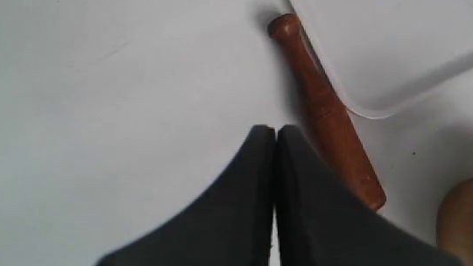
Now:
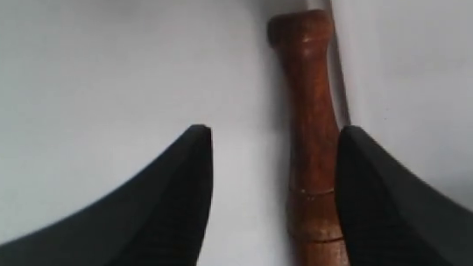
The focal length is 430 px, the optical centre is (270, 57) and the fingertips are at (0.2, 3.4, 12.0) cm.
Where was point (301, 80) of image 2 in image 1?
[290, 47]
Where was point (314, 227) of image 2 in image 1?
[318, 113]
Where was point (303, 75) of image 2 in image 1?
[290, 44]
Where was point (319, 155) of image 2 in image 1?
[310, 78]
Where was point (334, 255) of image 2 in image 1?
[331, 123]
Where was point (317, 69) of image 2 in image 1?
[296, 39]
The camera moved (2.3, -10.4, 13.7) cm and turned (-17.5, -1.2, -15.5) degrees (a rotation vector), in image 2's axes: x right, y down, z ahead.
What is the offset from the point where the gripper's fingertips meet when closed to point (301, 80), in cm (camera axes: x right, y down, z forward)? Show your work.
In image 1: (290, 47)
Lens distortion: small
Corrected for the turn = (290, 47) rotated by (17.5, 1.2, 15.5) degrees = (321, -81)
Disparity in y = -81 - 80 = -161 px
Pixels from centre = -81 - 57 = -138 px
Depth = (focal length · move down - pixels from centre · move ahead) / disparity = (430 · (-10.4) - (-138) · 13.7) / (-161) = (-4472 - (-1890.6)) / (-161) = -2581.4 / (-161) = 16.0 cm
Right of the camera = (x - centre x) · depth / focal length = (301 - 270) · 16.0 / 430 = 1.2 cm
Down from the camera = (y - centre y) · depth / focal length = (80 - 57) · 16.0 / 430 = 0.9 cm
From the fingertips = (right, down, depth) - fingertips = (1.2, 0.9, 16.0) - (0.2, 3.4, 12.0) = (1.0, -2.5, 4.0) cm
Between the fingers? no
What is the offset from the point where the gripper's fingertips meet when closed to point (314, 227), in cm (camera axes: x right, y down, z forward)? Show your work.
In image 1: (318, 113)
Lens distortion: small
Corrected for the turn = (318, 113) rotated by (17.5, 1.2, 15.5) degrees = (328, -6)
Disparity in y = -6 - 227 = -233 px
Pixels from centre = -6 - 57 = -63 px
Depth = (focal length · move down - pixels from centre · move ahead) / disparity = (430 · (-10.4) - (-63) · 13.7) / (-233) = (-4472 - (-863.1)) / (-233) = -3608.9 / (-233) = 15.5 cm
Right of the camera = (x - centre x) · depth / focal length = (314 - 270) · 15.5 / 430 = 1.6 cm
Down from the camera = (y - centre y) · depth / focal length = (227 - 57) · 15.5 / 430 = 6.1 cm
From the fingertips = (right, down, depth) - fingertips = (1.6, 6.1, 15.5) - (0.2, 3.4, 12.0) = (1.4, 2.7, 3.5) cm
Between the fingers? no
